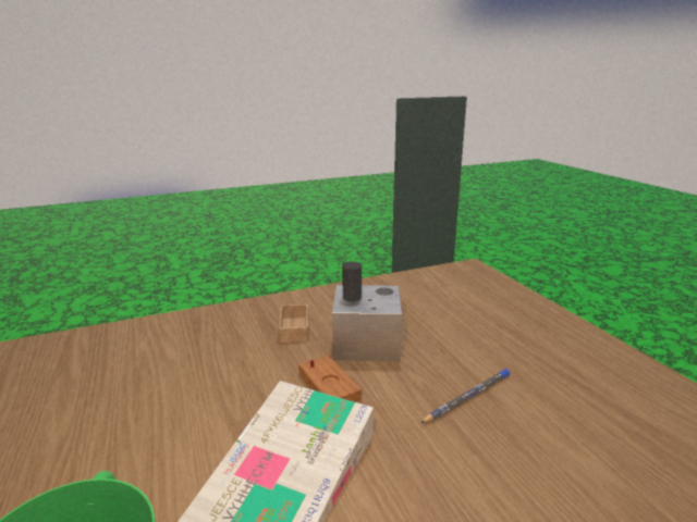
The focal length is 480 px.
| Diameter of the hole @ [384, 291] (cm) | 2.4 |
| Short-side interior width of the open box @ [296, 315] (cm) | 3.5 |
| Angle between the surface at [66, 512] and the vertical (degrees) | 0 |
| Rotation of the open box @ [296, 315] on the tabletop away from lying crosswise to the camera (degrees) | 85 |
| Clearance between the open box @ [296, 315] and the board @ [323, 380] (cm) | 6.3 |
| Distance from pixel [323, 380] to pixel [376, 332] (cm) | 8.8 |
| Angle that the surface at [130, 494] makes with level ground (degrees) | 90 |
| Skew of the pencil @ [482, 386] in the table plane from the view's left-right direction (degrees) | 37 |
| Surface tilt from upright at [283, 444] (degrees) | 79 |
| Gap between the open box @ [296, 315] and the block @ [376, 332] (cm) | 3.7 |
